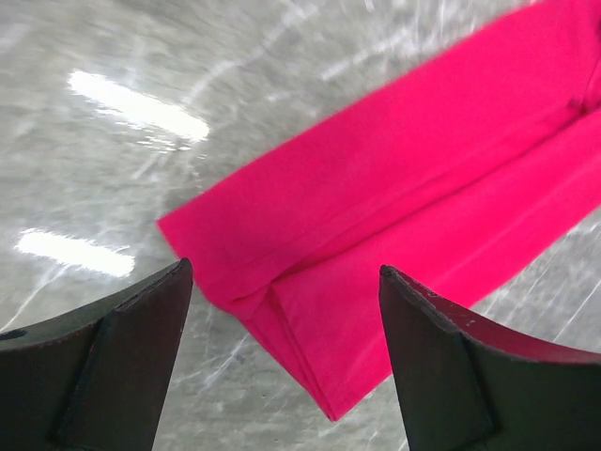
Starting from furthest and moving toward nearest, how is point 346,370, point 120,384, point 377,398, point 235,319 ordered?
point 377,398, point 346,370, point 235,319, point 120,384

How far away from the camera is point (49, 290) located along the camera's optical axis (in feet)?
0.772

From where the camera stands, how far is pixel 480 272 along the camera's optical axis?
0.333 meters

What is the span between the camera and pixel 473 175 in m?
0.321

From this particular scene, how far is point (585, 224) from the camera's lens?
0.379 meters

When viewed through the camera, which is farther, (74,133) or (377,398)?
(377,398)

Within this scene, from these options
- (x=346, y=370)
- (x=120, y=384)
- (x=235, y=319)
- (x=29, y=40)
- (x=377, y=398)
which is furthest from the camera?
(x=377, y=398)

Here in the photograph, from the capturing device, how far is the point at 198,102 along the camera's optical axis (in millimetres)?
246

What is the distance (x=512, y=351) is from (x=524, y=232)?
331mm

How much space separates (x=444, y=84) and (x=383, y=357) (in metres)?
0.233

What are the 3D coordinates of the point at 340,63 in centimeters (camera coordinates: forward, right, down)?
(27.1, 3.1, -12.2)

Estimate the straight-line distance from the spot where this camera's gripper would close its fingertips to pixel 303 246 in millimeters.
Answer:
127

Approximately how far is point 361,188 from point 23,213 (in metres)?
0.228

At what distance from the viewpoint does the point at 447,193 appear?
315mm

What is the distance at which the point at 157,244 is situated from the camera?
9.90 inches

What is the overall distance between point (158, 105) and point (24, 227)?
0.369 feet

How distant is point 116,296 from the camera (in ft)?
0.341

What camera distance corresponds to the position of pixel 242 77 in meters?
0.252

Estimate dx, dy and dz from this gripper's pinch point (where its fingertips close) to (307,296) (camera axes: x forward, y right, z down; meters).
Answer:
(0.133, 0.012, 0.035)

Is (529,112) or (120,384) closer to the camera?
(120,384)

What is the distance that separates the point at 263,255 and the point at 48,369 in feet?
0.660

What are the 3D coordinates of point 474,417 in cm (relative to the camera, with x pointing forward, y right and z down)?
(6.9, 3.3, 3.6)

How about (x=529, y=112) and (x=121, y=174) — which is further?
(x=529, y=112)

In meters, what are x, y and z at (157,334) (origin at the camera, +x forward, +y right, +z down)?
(0.115, -0.044, 0.033)

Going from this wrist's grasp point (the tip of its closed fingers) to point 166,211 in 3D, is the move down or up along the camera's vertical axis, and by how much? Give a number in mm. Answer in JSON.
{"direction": "up", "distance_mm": 29}

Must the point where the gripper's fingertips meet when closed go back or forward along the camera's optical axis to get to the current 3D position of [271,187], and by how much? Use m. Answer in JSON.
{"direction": "forward", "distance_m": 0.115}

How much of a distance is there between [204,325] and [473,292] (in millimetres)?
238
